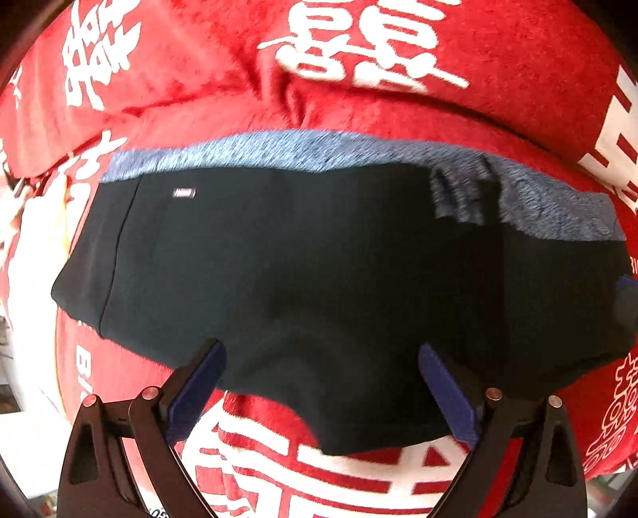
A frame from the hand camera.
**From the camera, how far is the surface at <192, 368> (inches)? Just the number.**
3.2

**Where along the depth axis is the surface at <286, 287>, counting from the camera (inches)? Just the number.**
6.0

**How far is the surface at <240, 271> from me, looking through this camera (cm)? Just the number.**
15.9

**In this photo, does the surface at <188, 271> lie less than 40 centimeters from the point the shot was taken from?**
yep

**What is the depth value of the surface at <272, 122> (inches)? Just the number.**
8.7

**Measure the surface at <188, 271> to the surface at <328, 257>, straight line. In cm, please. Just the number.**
10.0

